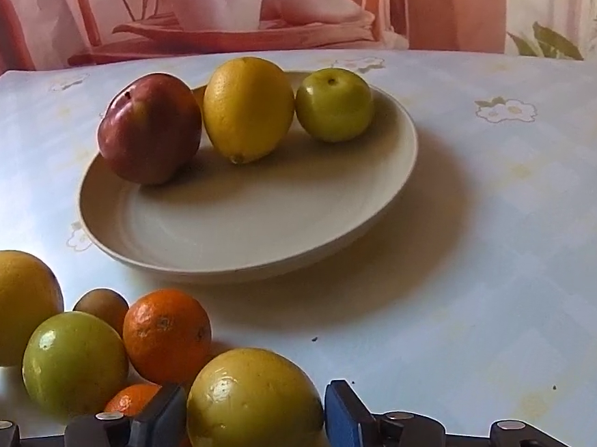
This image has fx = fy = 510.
If a cursor that belongs on the green apple located at (333, 103) sat on the red apple located at (151, 127) instead, which way would it be off, right or left?
left
Would a gripper starting at the left edge of the image have more or less risk of hitting the red apple located at (151, 127) than one at the right edge?
more
